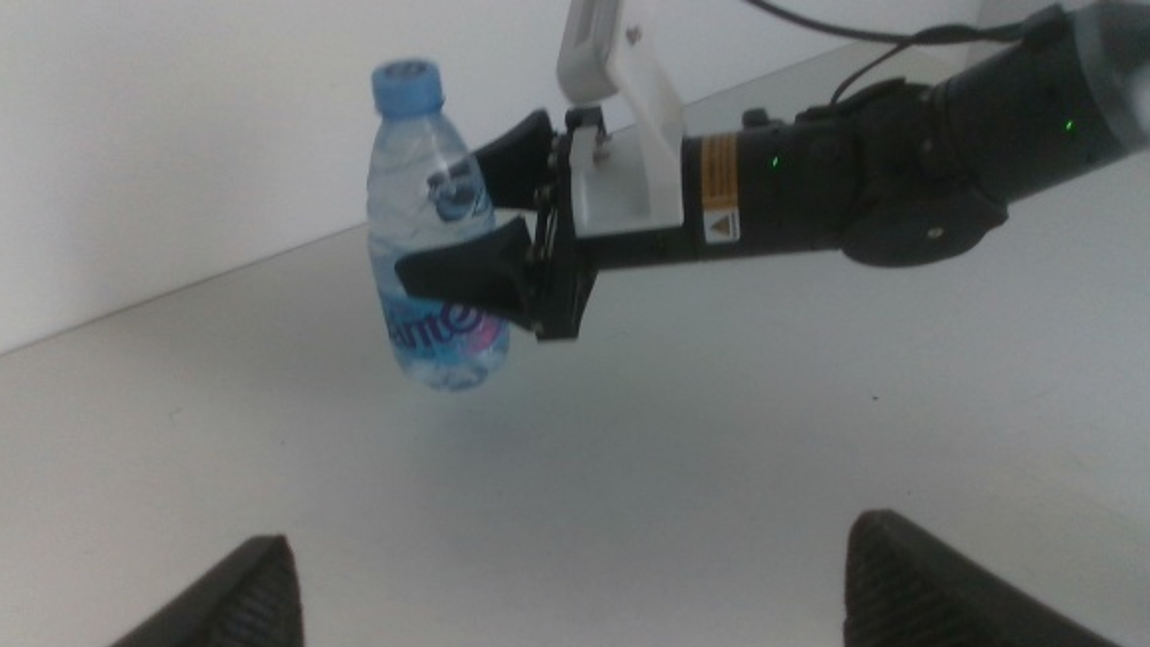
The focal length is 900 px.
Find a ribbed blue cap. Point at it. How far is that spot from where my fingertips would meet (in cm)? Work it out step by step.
Where the fingertips would meet: at (583, 590), depth ≈ 11.9 cm
Ribbed blue cap: at (405, 80), depth ≈ 37.9 cm
Forward = object depth − fingertip depth = 37.9 − 11.9 = 26.0 cm
Right of the fingertips ≈ -6.6 cm
Down from the fingertips ≈ -14.7 cm
Distance = √(forward² + right² + down²) = √(26.0² + (-6.6)² + (-14.7)²) = 30.6 cm
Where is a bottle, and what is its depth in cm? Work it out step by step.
Location: (427, 191)
Edge pixels: (409, 59), (451, 390)
Size in pixels = √((451 − 409)² + (390 − 59)²) = 334 px
Actual size ≈ 15.4 cm
Distance from the camera = focal length × actual size / size in pixels = 900 × 15.4 / 334 = 41.5 cm
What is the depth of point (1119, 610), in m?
0.41
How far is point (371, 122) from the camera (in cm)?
63.1
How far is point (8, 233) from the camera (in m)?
0.55
